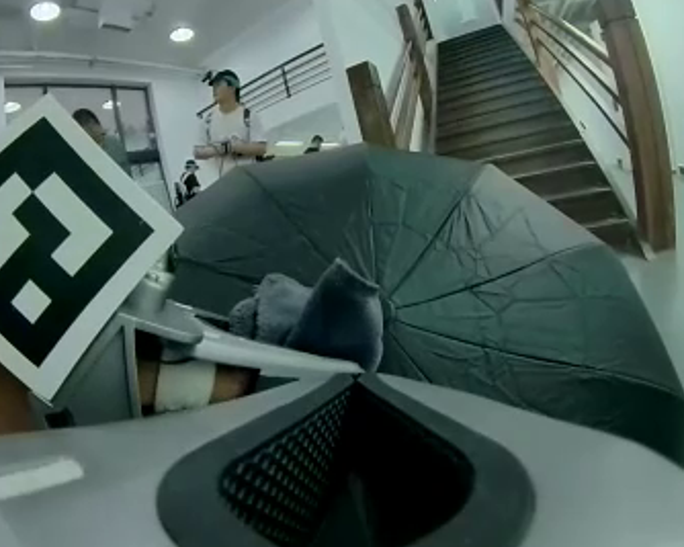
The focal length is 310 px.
<question>Guess how far the surface at column 519, row 70 is from the lens.
1. 3.81 metres 2. 2.58 metres</question>
<answer>2</answer>
<question>What distance separates the surface at column 531, row 324 from the camera?
1. 0.31 metres 2. 0.22 metres</question>
<answer>2</answer>
<question>In this picture, how far from the camera is the surface at column 207, row 261?
1. 0.55 metres 2. 1.11 metres 3. 0.13 metres 4. 0.27 metres</question>
<answer>4</answer>
<question>Estimate, in the real 3D scene, the distance from the surface at column 289, row 37 to the surface at column 156, row 326.
1. 4.00 metres 2. 26.23 metres 3. 14.01 metres 4. 7.48 metres</question>
<answer>4</answer>
<question>Let me know the depth of the surface at column 82, row 236.
1. 0.08 metres 2. 0.13 metres</question>
<answer>1</answer>
